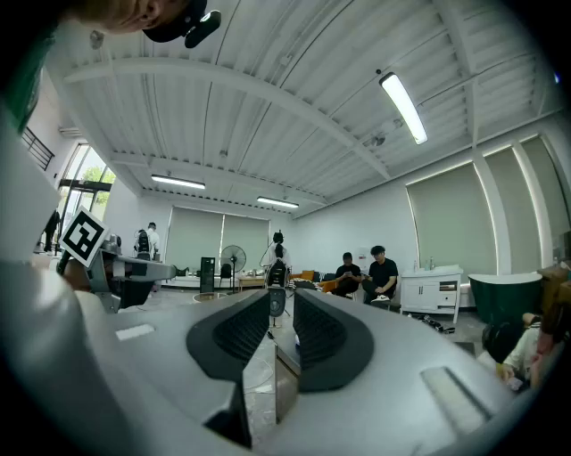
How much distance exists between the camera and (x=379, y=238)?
8.631 feet

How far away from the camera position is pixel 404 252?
212.4cm

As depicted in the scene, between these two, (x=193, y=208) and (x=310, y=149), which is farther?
(x=193, y=208)

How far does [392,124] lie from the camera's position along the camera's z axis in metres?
1.126

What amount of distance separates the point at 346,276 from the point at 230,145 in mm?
3096

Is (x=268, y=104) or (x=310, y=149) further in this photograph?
(x=310, y=149)

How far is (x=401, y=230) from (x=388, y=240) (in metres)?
0.349

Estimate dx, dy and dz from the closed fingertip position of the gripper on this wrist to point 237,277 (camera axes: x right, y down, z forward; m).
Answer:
(-1.360, 1.687, 3.895)

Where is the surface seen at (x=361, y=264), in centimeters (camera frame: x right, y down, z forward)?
(176.8, 91.5, 264.9)

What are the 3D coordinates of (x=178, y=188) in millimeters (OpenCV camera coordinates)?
(-2915, -975, 3280)

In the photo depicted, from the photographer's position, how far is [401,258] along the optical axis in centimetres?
214.9

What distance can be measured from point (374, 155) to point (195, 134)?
2.996 meters

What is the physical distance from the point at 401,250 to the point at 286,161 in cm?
289.6

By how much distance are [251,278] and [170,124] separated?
424.3 centimetres

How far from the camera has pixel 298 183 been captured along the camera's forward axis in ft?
10.450

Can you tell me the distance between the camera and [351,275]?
2261mm

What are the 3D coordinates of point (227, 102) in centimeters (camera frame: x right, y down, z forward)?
(-64.1, -144.8, 125.6)

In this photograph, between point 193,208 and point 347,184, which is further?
point 193,208

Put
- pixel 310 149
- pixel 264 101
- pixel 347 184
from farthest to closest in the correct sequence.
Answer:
pixel 347 184 > pixel 310 149 > pixel 264 101

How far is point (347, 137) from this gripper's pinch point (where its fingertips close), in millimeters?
2119

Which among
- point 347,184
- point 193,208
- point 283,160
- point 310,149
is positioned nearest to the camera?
point 310,149

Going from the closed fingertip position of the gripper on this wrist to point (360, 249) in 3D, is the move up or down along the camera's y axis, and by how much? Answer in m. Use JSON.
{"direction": "down", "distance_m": 0.568}

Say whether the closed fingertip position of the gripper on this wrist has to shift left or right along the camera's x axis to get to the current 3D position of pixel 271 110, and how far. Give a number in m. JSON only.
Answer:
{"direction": "left", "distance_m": 0.110}

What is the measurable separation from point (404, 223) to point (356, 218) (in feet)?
3.839

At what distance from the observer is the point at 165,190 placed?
129.88 inches

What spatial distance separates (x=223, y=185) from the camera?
3.267 metres

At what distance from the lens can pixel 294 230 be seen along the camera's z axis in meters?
5.441
